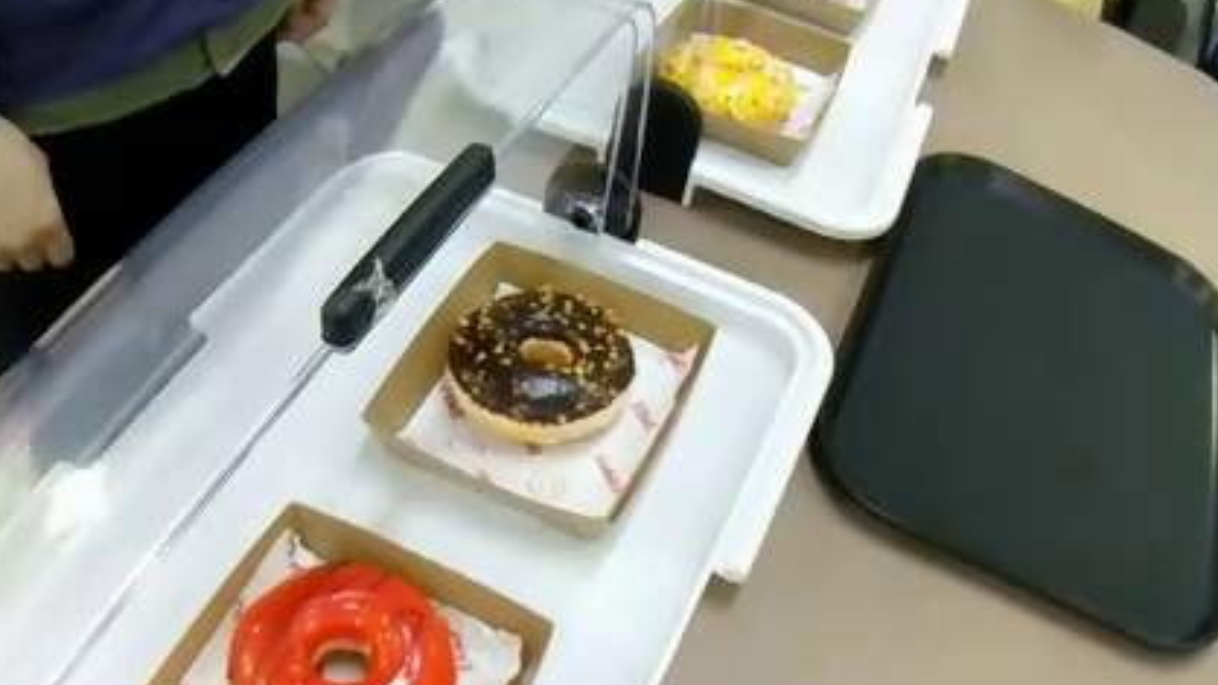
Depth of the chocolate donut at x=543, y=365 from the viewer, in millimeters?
The chocolate donut at x=543, y=365 sits about 523 mm away.
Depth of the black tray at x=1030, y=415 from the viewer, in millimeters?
The black tray at x=1030, y=415 sits about 565 mm away.
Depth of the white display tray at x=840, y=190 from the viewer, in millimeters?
The white display tray at x=840, y=190 sits about 652 mm away.
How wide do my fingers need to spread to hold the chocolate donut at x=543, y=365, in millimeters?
Probably around 92 mm.
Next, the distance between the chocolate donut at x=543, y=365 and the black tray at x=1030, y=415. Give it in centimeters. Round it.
They're about 29 cm apart.
